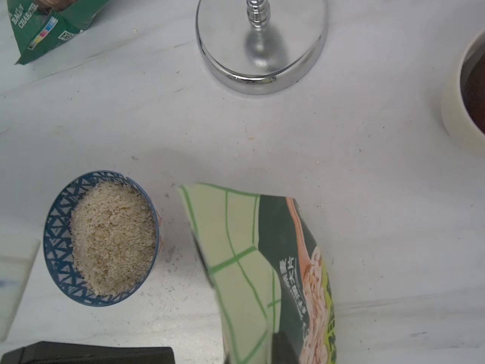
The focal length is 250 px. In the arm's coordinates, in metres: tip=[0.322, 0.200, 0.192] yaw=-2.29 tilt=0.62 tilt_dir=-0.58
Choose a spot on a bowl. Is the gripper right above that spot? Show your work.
Bowl: at (102, 237)
Where the gripper would land: (264, 345)
Offset right in the picture ~ -0.161 m
Offset up in the picture ~ 0.038 m
Picture right, in the arm's axes = (cos(yaw), sin(yaw)) = (cos(-2.29), sin(-2.29)) = (-0.659, -0.752)
Picture up, in the arm's axes = (-sin(yaw), cos(yaw)) = (0.752, -0.659)
Move = offset right * picture right + offset up * picture up = -0.161 * (-0.659, -0.752) + 0.038 * (0.752, -0.659) = (0.135, 0.096) m
Goal = tip + move = (0.322, 0.200) + (0.135, 0.096) = (0.457, 0.296) m
Distance to move = sqrt(0.135**2 + 0.096**2) = 0.166 m
Lined up (within 0.02 m)? 0.166 >= 0.02, so no
